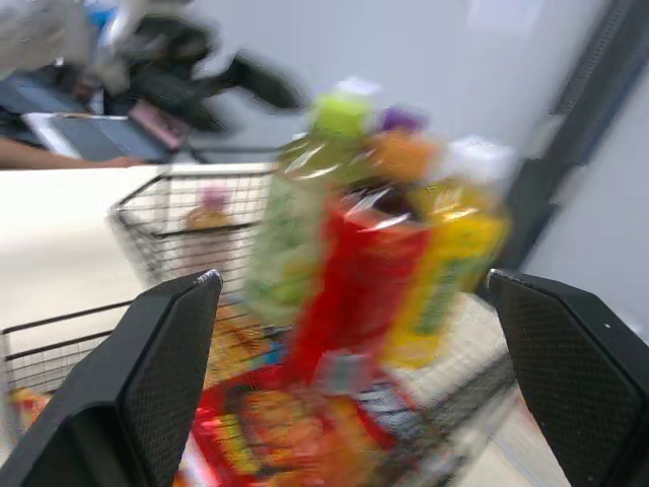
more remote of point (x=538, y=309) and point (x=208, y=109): Point (x=208, y=109).
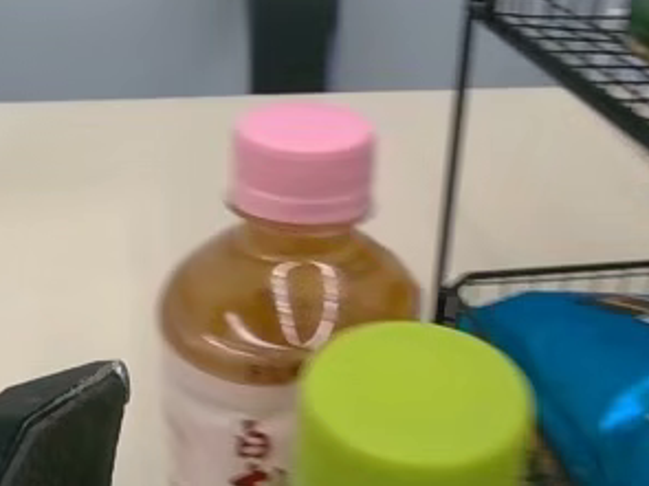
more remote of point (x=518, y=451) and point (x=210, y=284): Point (x=210, y=284).
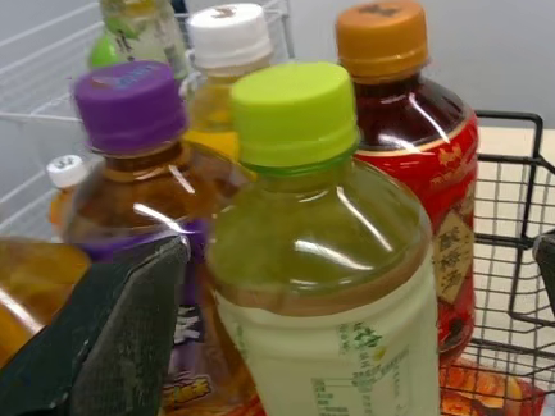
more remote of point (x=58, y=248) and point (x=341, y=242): Point (x=58, y=248).
